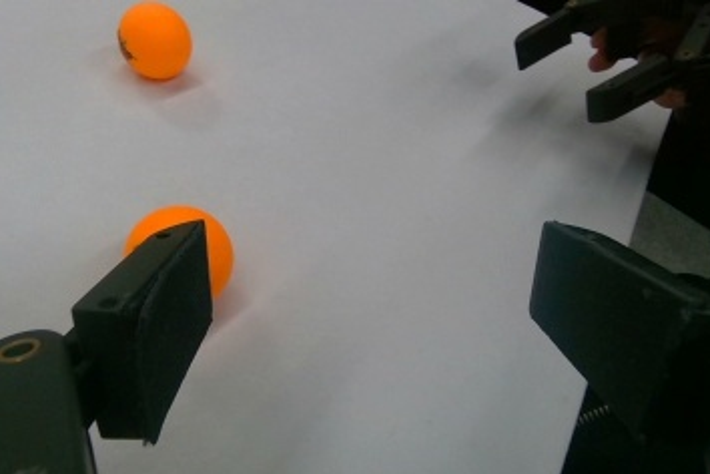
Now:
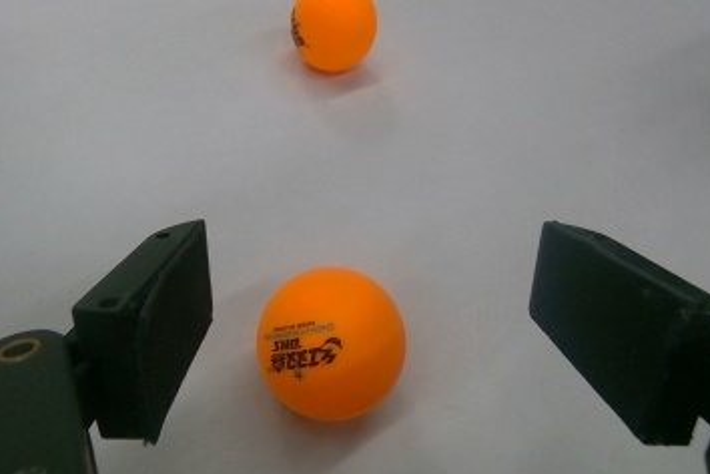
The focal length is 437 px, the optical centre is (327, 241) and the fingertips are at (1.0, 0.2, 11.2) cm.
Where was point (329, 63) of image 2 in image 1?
[158, 72]
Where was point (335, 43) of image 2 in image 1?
[160, 55]
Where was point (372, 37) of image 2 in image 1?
[189, 49]
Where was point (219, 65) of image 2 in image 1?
[59, 80]
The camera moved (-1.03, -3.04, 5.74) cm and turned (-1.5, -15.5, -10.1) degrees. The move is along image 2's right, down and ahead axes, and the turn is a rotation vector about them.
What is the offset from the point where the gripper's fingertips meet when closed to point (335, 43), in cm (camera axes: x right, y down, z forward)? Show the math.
Match in image 1: (160, 55)
Lens distortion: small, but the parallax is too slight for a reliable depth
Estimated depth: about 19.3 cm
Right of the camera = (x - centre x) * depth / focal length = (335 - 327) * 19.3 / 437 = 0.4 cm
Down from the camera = (y - centre y) * depth / focal length = (43 - 241) * 19.3 / 437 = -8.7 cm
Offset = (right, down, depth) - fingertips = (0.4, -8.7, 19.3) - (1.0, 0.2, 11.2) = (-0.6, -8.9, 8.1) cm
Is that point where the fingertips would close? no
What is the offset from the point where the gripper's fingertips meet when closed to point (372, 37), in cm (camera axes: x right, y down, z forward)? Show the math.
Match in image 1: (189, 49)
Lens distortion: small, but the parallax is too slight for a reliable depth
Estimated depth: about 19.9 cm
Right of the camera = (x - centre x) * depth / focal length = (372 - 327) * 19.9 / 437 = 2.0 cm
Down from the camera = (y - centre y) * depth / focal length = (37 - 241) * 19.9 / 437 = -9.3 cm
Offset = (right, down, depth) - fingertips = (2.0, -9.3, 19.9) - (1.0, 0.2, 11.2) = (1.0, -9.5, 8.7) cm
Is that point where the fingertips would close? no
